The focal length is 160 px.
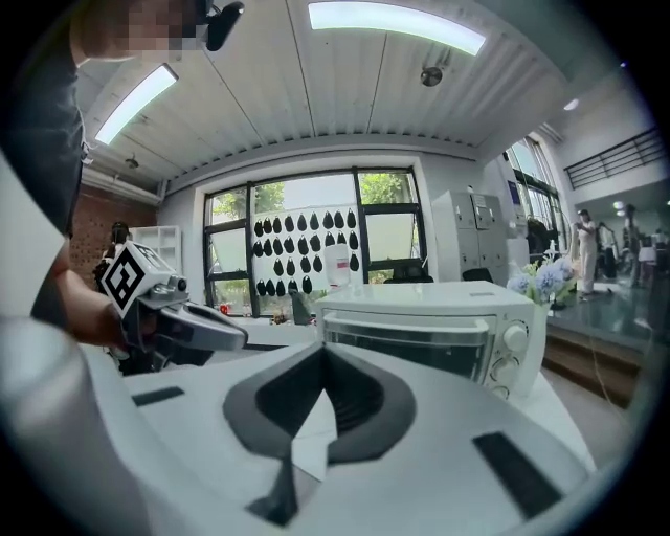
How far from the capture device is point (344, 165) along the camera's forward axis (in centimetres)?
217.9

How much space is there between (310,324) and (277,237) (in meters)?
1.35

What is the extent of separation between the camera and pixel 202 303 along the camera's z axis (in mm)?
2201

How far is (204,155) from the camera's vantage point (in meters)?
1.72

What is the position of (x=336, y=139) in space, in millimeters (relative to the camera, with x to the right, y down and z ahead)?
(122, -1760, 1839)

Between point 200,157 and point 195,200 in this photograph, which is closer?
point 200,157

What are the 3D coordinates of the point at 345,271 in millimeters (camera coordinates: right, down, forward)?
(195, 52, 1681)

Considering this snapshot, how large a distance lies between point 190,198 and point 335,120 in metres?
2.59

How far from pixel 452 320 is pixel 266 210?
2.63 metres

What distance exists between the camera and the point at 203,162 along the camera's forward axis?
187.9cm

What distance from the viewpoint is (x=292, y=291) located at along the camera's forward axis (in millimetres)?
2187

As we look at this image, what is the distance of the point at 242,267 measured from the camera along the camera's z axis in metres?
2.35

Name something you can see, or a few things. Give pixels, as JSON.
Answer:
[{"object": "oven", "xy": [429, 325]}]

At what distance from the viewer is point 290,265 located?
230.6cm

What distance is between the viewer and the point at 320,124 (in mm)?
1628

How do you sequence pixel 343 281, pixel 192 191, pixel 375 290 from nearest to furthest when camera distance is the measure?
1. pixel 375 290
2. pixel 343 281
3. pixel 192 191

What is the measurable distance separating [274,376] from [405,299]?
0.914ft

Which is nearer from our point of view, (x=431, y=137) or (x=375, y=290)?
(x=375, y=290)
